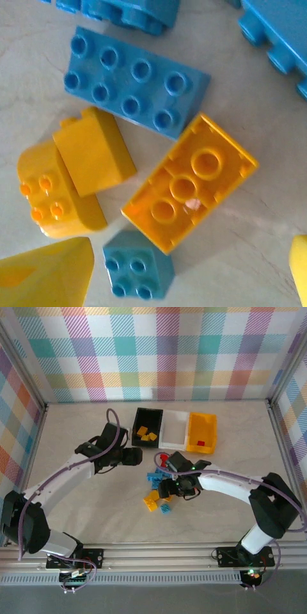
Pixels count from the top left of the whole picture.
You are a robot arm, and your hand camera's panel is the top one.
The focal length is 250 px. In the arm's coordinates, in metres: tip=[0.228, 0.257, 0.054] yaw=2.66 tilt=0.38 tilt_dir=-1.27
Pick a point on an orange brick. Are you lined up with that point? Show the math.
Orange brick: at (190, 192)
Going straight down, the gripper lands at: (203, 222)
Offset right in the picture ≈ -0.007 m
Offset up in the picture ≈ 0.013 m
Picture right, in the arm's axes = (cos(yaw), sin(yaw)) = (cos(2.66), sin(2.66)) = (-0.886, 0.463)
Picture up, in the arm's axes = (-sin(yaw), cos(yaw)) = (-0.463, -0.886)
Move = offset right · picture right + offset up · picture up = -0.007 · (-0.886, 0.463) + 0.013 · (-0.463, -0.886) = (0.000, -0.015) m
Target = tip + move = (0.228, 0.257) + (0.000, -0.015) = (0.228, 0.242) m
Distance to move = √(0.000² + (-0.015)²) = 0.015 m
Lined up (within 0.02 m)? 0.015 < 0.02, so yes
